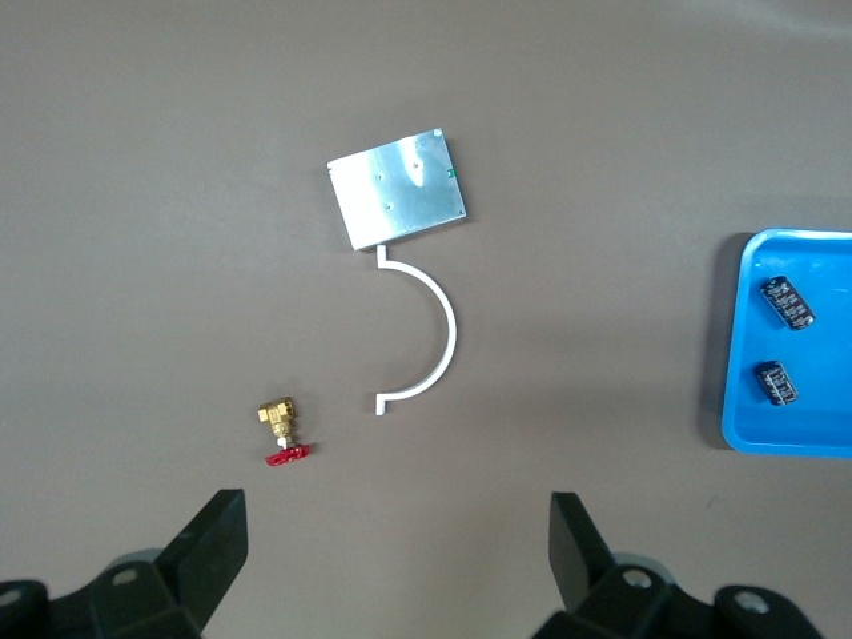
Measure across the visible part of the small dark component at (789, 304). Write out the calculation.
Physical size ~ 6.9 cm
Edge pixels: (769, 280), (807, 326)
Apparent size = sqrt((807 - 769)**2 + (326 - 280)**2) = 60 px
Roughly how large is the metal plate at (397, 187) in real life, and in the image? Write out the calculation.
Physical size ~ 12.9 cm
Edge pixels: (341, 207), (454, 171)
Apparent size = sqrt((454 - 341)**2 + (207 - 171)**2) = 119 px
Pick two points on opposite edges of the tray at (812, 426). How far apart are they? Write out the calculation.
Physical size ~ 26.3 cm
Edge pixels: (786, 229), (786, 454)
Apparent size = 454 - 229 = 225 px
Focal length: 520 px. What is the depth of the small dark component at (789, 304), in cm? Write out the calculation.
Distance from the camera = focal length * physical size / apparent size = 520 * 6.9 / 60 = 59.8 cm
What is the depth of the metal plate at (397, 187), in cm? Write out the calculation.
Distance from the camera = focal length * physical size / apparent size = 520 * 12.9 / 119 = 56.4 cm
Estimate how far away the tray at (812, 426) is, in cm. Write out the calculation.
Distance from the camera = focal length * physical size / apparent size = 520 * 26.3 / 225 = 60.8 cm
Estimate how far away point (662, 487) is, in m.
0.641
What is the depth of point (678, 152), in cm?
59.5
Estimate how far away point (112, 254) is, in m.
0.608
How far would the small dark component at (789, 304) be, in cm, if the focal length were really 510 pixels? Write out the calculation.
Distance from the camera = focal length * physical size / apparent size = 510 * 6.9 / 60 = 58.6 cm
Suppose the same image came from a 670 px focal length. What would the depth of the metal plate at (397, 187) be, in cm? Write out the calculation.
Distance from the camera = focal length * physical size / apparent size = 670 * 12.9 / 119 = 72.6 cm
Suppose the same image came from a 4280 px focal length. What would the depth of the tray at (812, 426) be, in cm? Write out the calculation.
Distance from the camera = focal length * physical size / apparent size = 4280 * 26.3 / 225 = 500.3 cm
